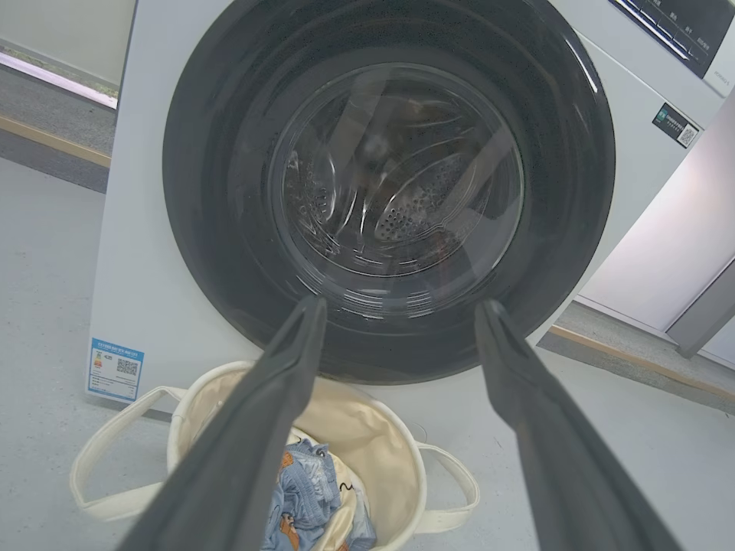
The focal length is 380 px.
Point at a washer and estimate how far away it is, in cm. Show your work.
Location: (400, 155)
Endpoints: (106, 200), (650, 200)
Apparent size = 650 − 106 = 544 px
Physical size ≈ 64.4 cm
Depth = focal length × physical size ÷ apparent size = 380 × 64.4 ÷ 544 = 45.0 cm
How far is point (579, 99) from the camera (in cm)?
39.0
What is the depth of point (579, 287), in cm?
53.5
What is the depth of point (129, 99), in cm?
35.2
